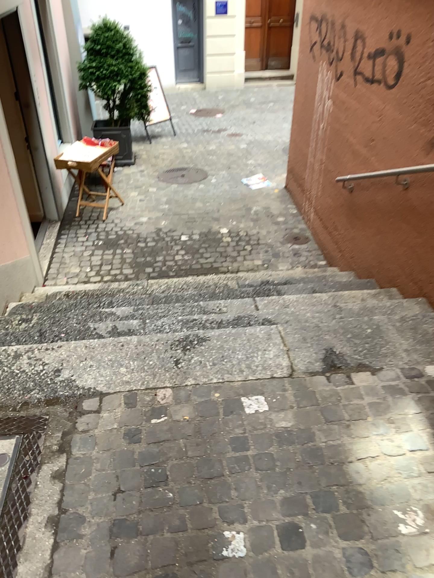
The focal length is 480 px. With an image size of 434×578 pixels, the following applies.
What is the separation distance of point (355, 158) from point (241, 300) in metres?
1.63

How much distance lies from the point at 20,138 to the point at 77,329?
2.25 metres

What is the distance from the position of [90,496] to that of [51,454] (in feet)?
0.88

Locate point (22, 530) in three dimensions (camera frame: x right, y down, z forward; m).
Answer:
(-0.65, 0.84, 1.62)

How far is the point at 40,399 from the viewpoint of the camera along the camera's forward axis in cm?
212

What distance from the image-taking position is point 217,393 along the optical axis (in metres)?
2.16

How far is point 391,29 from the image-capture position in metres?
3.23

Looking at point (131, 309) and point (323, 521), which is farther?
point (131, 309)

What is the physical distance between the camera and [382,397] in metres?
2.11

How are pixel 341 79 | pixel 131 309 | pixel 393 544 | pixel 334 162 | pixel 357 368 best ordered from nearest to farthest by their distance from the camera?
pixel 393 544, pixel 357 368, pixel 131 309, pixel 341 79, pixel 334 162

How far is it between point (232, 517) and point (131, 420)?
605mm

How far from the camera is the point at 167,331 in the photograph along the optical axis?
8.64 feet

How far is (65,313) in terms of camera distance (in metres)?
3.27

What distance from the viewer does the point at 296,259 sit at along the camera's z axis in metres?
4.80

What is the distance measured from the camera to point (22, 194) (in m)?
4.30

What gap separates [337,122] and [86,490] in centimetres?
370

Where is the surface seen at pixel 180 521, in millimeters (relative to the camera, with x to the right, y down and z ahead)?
(-119, 809, 1625)

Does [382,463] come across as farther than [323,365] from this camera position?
No

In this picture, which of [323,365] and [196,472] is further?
[323,365]

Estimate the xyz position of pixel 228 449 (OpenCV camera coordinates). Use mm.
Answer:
(48, 653, 1882)

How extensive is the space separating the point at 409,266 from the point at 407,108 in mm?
1019

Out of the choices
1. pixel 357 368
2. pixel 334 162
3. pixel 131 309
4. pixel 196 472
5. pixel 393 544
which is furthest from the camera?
pixel 334 162

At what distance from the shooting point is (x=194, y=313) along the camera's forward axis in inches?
118
